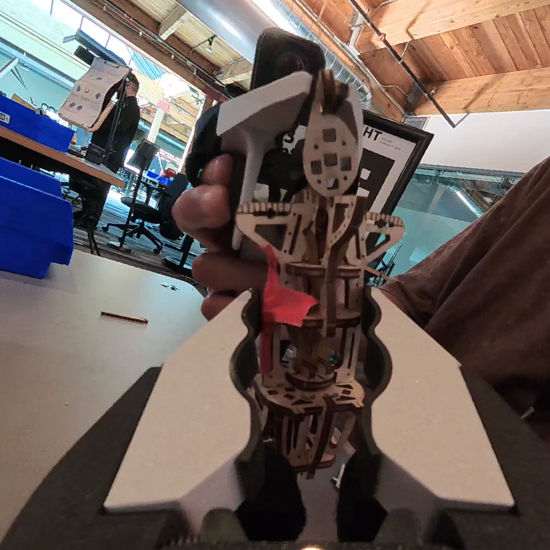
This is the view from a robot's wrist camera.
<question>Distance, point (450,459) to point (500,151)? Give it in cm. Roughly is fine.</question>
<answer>453 centimeters</answer>
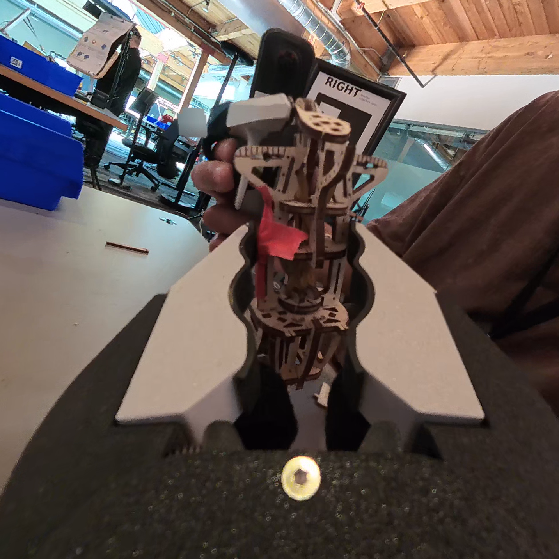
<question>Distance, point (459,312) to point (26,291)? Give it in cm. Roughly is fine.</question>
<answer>31 centimeters</answer>
